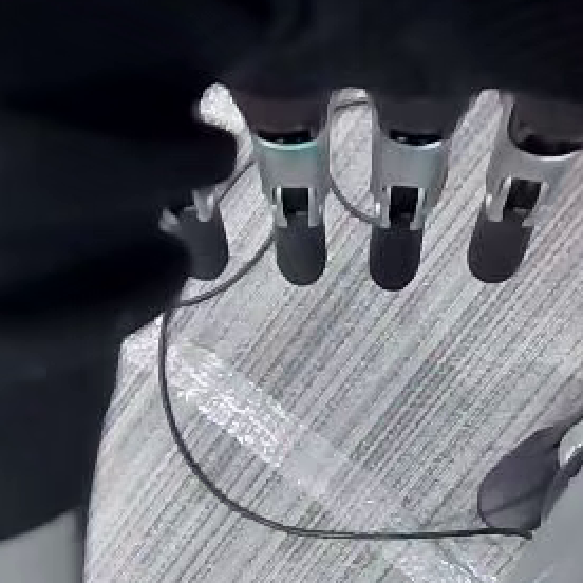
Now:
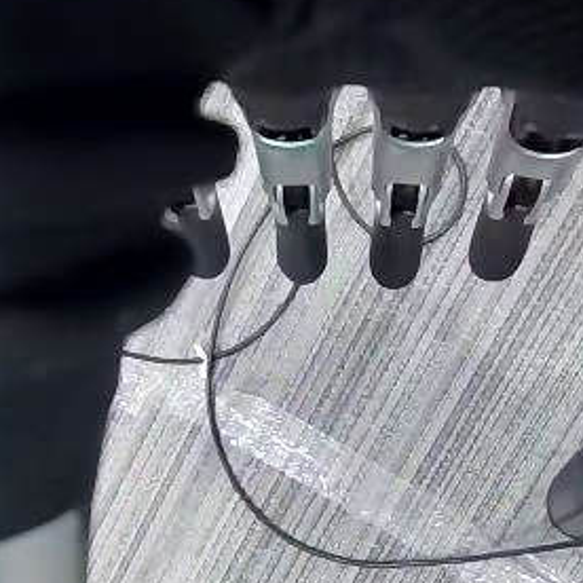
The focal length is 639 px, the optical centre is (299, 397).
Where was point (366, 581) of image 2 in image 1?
[292, 548]
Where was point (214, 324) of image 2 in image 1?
hidden
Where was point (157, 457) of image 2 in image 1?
hidden
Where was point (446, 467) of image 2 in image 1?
[385, 448]
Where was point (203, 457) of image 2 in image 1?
[148, 404]
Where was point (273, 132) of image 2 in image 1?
on the gripper
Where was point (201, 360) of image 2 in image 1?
hidden
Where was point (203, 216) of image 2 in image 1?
on the gripper
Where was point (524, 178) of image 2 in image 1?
on the gripper
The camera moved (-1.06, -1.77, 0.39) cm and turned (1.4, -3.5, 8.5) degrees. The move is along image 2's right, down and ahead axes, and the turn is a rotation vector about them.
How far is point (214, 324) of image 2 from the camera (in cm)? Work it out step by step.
Match in image 1: hidden, so can't triangulate
Estimated depth ≈ 65.0 cm
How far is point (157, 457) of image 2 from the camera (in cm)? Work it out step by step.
Match in image 1: hidden, so can't triangulate
Estimated depth ≈ 67.6 cm
